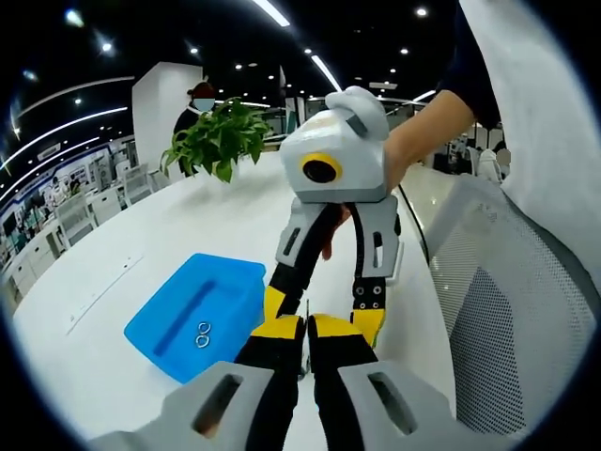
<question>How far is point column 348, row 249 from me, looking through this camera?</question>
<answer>34.3 cm</answer>
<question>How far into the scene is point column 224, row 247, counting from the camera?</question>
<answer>37.0 cm</answer>
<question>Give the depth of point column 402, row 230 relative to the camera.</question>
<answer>38.5 cm</answer>
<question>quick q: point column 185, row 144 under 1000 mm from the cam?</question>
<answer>yes</answer>
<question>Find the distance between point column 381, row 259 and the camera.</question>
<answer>13.0 cm</answer>
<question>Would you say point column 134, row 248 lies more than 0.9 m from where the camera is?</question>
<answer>no</answer>
